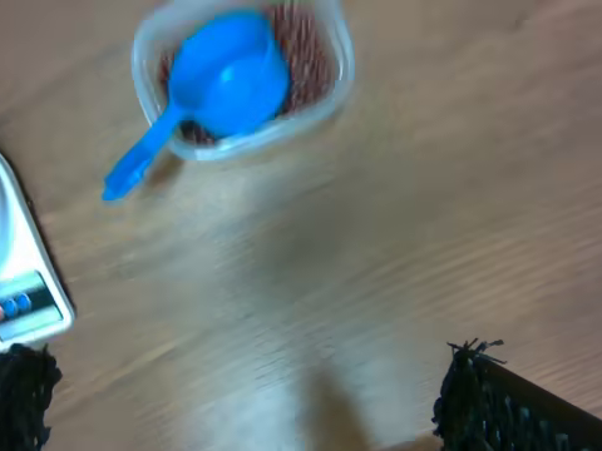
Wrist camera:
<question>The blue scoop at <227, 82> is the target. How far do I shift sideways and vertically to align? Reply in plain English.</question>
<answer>Along its own axes, the gripper should go toward the blue scoop at <227, 82> by 1.8 centimeters to the left and 4.3 centimeters up.</answer>
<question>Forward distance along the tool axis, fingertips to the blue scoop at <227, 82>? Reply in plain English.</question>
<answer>The forward distance from the fingertips along the tool axis to the blue scoop at <227, 82> is 23.1 centimeters.</answer>
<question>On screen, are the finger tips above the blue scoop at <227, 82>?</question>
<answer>No.</answer>
